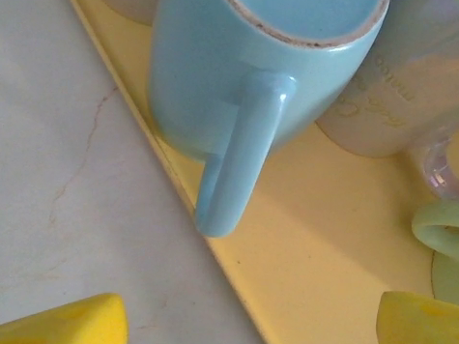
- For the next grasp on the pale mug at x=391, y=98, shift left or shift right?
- right
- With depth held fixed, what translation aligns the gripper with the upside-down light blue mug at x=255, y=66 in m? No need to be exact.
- right: 0.00 m / up: 0.05 m
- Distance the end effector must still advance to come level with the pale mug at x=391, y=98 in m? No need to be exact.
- 0.09 m
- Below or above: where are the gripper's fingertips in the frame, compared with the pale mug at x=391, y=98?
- below
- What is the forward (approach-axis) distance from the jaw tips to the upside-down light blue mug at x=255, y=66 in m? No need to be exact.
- 0.04 m
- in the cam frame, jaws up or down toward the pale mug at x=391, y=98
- up
